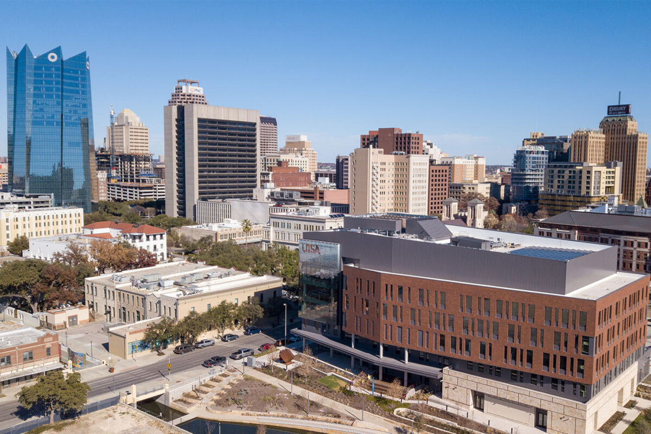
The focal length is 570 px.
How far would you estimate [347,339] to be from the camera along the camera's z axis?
3017 inches

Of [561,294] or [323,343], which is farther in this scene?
[323,343]

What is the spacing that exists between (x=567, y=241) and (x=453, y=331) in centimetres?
2126

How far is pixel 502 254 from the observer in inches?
2411

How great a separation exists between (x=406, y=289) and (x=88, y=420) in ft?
124

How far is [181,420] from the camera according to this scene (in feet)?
206

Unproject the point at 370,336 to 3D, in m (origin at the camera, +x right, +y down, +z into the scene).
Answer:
(5.60, 14.71, 69.81)

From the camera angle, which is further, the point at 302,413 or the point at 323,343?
the point at 323,343

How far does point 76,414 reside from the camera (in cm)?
6134

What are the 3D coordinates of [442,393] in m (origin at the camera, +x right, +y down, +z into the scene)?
(13.51, 20.41, 65.31)

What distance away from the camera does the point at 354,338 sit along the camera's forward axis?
73688 millimetres

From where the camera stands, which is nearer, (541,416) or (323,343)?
(541,416)

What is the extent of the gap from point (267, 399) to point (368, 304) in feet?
54.6

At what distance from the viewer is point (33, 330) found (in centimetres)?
7788

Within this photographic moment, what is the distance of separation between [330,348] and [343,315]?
592 centimetres

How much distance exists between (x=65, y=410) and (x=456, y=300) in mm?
43812

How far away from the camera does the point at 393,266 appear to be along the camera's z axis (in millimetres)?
69812

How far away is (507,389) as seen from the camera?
60.6 metres

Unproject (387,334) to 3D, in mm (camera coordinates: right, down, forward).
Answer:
(7488, 14224, 68125)

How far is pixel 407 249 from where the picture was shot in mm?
68375

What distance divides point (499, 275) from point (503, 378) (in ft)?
36.6
